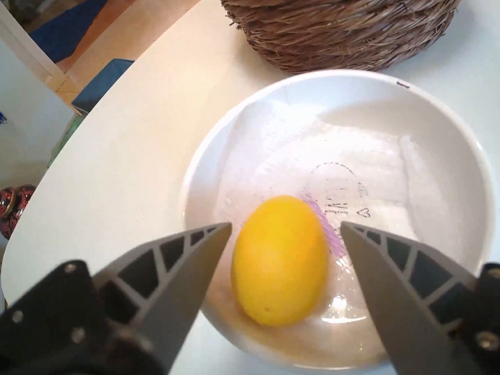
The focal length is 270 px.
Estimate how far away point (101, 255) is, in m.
0.183
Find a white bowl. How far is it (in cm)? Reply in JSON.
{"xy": [464, 151], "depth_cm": 11.4}
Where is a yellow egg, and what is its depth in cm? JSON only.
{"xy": [279, 261], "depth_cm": 10.4}
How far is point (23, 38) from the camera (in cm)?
172.7
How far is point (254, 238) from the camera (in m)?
0.112
